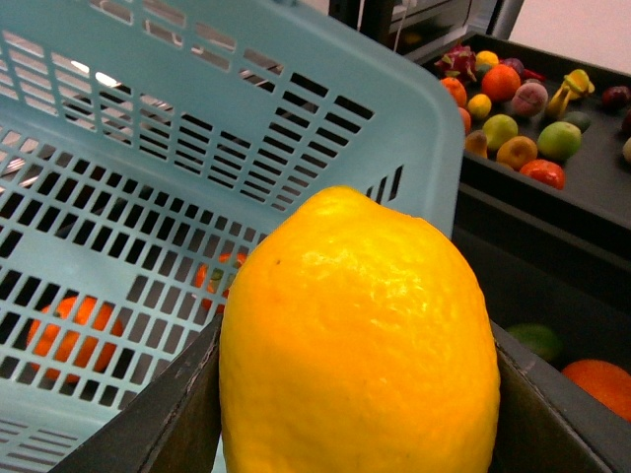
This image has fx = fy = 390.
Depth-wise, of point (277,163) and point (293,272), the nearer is point (293,272).
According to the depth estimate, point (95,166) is 32 centimetres from the camera.
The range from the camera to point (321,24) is 21 centimetres.
